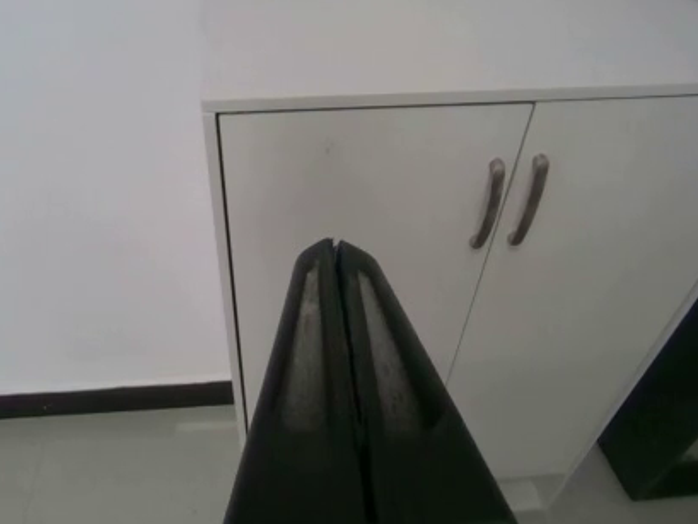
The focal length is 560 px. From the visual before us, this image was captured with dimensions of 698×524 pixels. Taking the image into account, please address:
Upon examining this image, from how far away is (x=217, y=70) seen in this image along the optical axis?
0.426m

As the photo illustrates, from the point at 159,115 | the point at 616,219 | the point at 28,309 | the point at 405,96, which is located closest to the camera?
the point at 405,96

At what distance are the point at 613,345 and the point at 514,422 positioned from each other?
6.68 inches

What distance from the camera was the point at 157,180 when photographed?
73.1 centimetres

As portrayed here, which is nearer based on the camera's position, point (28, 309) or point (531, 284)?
point (531, 284)

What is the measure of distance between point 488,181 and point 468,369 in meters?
0.265

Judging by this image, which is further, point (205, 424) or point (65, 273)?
point (205, 424)

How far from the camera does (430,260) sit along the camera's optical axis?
534mm

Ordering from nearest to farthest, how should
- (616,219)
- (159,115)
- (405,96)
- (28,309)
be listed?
(405,96) < (616,219) < (159,115) < (28,309)

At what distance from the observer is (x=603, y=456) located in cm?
107.0

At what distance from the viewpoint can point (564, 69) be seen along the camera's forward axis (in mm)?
468

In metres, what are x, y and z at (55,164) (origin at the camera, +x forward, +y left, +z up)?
(0.691, 0.382, 0.127)

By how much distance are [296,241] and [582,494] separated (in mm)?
831

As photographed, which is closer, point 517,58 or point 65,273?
point 517,58

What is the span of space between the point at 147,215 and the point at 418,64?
1.525 ft

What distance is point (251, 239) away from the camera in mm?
467

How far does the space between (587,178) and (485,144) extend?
0.110 metres

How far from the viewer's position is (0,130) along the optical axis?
651mm

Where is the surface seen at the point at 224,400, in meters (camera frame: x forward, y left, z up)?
(1.043, 0.241, -0.266)

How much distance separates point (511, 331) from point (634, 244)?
0.486 ft

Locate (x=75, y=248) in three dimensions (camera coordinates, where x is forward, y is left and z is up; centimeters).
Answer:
(77.7, 40.0, 2.0)

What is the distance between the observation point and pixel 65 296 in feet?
2.737

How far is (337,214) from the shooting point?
1.547 feet
